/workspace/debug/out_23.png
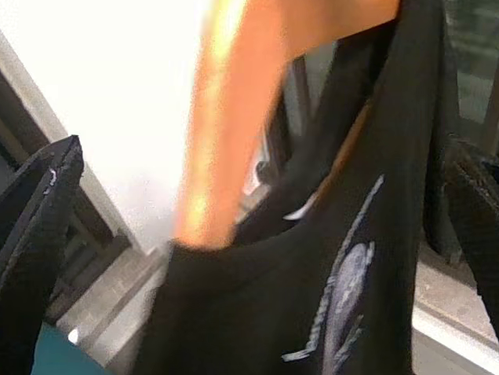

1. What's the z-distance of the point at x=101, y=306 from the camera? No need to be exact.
5 feet
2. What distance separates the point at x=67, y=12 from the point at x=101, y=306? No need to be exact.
3 feet
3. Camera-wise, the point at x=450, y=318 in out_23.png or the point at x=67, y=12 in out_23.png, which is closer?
the point at x=67, y=12 in out_23.png
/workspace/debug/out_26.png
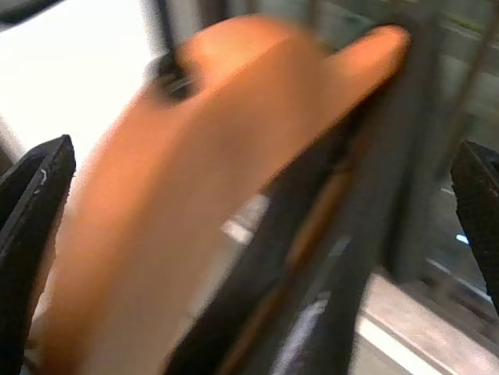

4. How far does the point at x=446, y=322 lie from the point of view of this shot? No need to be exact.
4 feet
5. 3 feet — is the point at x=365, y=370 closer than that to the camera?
no
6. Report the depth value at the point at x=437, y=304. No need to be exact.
4 feet
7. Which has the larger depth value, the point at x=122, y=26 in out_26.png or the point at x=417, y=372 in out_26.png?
the point at x=417, y=372 in out_26.png
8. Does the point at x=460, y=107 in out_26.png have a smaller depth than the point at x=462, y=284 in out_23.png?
yes
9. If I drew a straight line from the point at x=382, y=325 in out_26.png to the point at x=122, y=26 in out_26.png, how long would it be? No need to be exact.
3 feet
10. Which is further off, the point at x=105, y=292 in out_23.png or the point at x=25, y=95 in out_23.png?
the point at x=105, y=292 in out_23.png
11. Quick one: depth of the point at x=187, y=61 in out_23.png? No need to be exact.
4 feet
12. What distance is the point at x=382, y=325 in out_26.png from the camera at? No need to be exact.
4 feet
